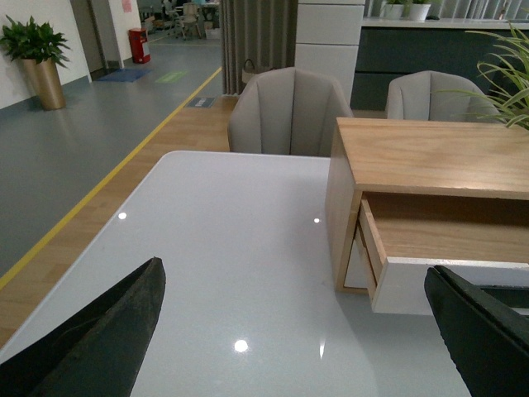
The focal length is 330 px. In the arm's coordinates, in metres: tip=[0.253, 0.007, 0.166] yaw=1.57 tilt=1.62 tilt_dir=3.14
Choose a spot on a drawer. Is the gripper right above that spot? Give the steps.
Drawer: at (438, 248)
Going straight down, the gripper lands: below the picture
Offset right in the picture ≈ 0.228 m
Offset up in the picture ≈ 0.277 m
Picture right, in the arm's axes = (cos(yaw), sin(yaw)) = (cos(1.57), sin(1.57)) = (0.001, 1.000)
Picture up, in the arm's axes = (-sin(yaw), cos(yaw)) = (-1.000, 0.001)
Move = offset right · picture right + offset up · picture up = 0.228 · (0.001, 1.000) + 0.277 · (-1.000, 0.001) = (-0.277, 0.228) m
Target = tip + move = (0.253, 0.007) + (-0.277, 0.228) = (-0.024, 0.235) m
Length of the move = √((-0.277)² + 0.228²) = 0.359 m
Lined up (within 0.02 m)? 0.359 ≥ 0.02, so no
